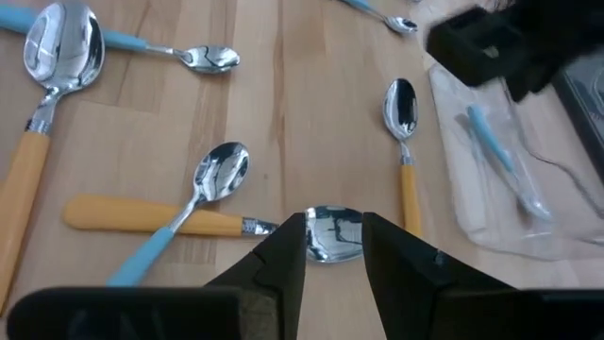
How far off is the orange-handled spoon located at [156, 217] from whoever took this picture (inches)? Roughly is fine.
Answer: I'd say 7 inches.
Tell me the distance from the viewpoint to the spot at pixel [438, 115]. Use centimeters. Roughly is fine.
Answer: The spot at pixel [438, 115] sits about 35 centimeters away.
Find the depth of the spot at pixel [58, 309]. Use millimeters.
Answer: It's 35 millimeters away.
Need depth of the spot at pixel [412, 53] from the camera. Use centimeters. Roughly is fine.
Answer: Depth: 38 centimeters.
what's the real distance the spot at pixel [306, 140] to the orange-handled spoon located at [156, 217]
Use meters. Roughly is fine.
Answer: I'd say 0.13 meters.
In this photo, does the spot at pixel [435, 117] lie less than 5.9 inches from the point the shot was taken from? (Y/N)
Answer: N.
